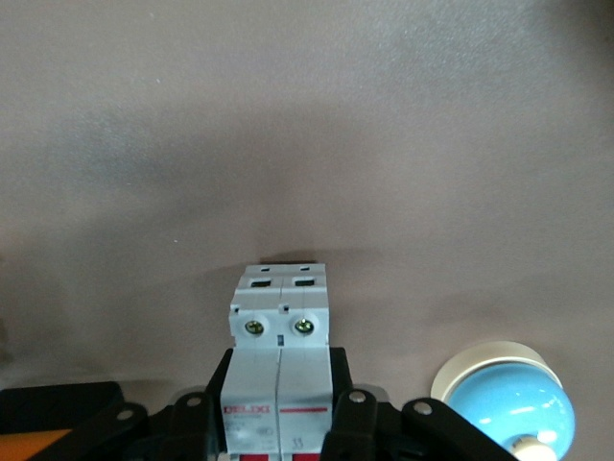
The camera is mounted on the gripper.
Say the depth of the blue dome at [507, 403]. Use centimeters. 16.7
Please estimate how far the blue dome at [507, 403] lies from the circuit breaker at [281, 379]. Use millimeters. 111
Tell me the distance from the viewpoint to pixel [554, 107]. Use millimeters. 152
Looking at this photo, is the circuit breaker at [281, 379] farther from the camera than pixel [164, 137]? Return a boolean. false
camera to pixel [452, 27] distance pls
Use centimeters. 14.3
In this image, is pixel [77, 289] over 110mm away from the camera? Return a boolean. true
